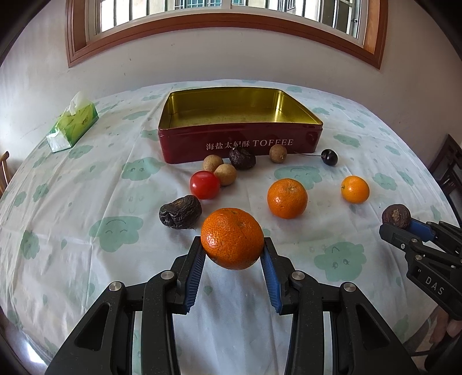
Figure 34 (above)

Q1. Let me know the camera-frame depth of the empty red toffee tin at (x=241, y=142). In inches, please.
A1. 8.7 inches

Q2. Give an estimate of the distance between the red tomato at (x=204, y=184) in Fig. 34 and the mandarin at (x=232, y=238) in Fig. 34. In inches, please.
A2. 3.4 inches

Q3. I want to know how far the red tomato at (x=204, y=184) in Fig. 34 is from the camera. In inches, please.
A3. 6.8 inches

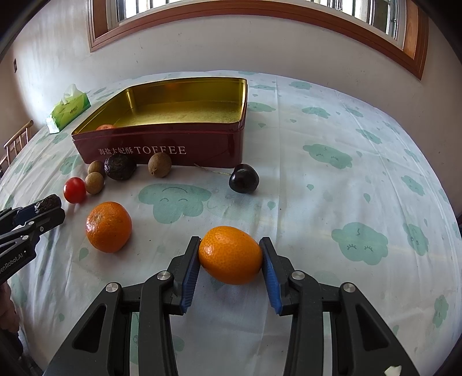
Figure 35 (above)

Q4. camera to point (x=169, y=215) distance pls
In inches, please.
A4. 5.8 inches

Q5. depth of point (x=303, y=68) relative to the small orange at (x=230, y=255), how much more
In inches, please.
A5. 14.9 inches

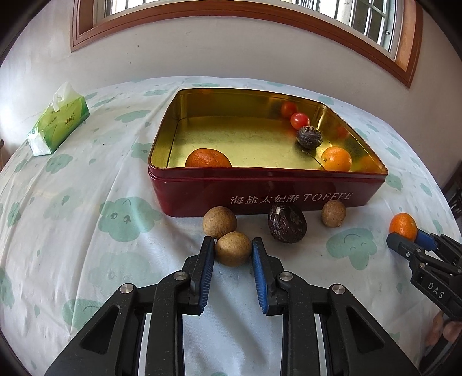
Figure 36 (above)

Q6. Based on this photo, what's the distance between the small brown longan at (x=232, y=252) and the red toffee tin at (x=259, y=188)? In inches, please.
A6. 1.9 inches

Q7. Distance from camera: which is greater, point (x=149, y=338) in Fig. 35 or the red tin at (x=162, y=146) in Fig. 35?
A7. The red tin at (x=162, y=146) in Fig. 35

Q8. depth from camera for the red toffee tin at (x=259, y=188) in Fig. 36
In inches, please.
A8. 5.0 inches

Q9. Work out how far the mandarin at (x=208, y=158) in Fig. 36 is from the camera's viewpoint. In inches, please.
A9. 5.5 inches

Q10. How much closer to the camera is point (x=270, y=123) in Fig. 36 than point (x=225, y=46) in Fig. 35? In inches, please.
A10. 8.4 inches

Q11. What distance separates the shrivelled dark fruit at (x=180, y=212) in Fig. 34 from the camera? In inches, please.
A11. 5.6 inches

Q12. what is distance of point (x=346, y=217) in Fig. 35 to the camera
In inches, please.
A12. 5.7 inches

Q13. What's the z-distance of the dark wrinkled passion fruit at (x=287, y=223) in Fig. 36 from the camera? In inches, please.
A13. 4.7 inches

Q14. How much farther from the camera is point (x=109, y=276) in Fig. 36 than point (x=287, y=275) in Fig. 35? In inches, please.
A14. 0.9 inches

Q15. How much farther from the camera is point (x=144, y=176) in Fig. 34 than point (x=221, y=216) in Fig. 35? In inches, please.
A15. 2.4 inches

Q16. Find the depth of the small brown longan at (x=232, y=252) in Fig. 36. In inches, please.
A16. 4.3 inches

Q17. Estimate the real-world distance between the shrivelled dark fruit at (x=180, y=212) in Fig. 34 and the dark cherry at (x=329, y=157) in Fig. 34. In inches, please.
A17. 8.5 inches

